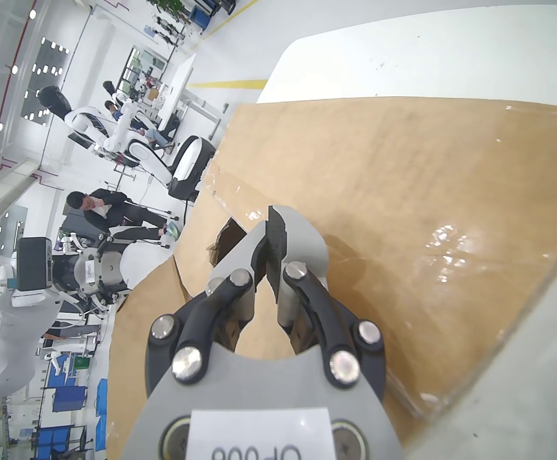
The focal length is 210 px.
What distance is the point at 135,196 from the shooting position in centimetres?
425.6

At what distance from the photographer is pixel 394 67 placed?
293mm

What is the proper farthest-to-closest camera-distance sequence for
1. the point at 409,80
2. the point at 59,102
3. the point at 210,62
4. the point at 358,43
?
the point at 210,62, the point at 59,102, the point at 358,43, the point at 409,80

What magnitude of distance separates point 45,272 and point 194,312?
1.103ft

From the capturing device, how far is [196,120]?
315.0cm

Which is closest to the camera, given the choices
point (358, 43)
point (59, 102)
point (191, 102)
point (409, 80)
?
point (409, 80)

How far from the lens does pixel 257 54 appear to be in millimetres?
2229

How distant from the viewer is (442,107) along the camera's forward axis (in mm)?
91

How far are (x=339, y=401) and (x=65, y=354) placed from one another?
19.337 feet

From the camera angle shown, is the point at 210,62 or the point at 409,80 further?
the point at 210,62

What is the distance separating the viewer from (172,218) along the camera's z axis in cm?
249.6

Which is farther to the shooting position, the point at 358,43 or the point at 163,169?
the point at 163,169

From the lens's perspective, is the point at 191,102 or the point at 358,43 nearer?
the point at 358,43

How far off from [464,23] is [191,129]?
11.533 feet

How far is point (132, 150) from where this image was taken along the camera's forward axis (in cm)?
181.9

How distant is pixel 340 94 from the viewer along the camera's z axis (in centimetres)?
36.3

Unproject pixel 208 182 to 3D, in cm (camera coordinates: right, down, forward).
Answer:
(-8.3, -4.9, 26.6)

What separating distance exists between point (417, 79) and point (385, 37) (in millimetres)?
126

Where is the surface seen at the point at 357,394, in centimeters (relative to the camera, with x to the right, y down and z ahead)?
(2.2, 4.4, 5.0)

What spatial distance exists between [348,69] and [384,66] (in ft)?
0.251

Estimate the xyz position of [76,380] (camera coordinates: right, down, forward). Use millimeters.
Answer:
(-3916, 3179, 3742)

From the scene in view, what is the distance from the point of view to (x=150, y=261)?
2.845 m

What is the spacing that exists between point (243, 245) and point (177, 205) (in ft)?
9.314
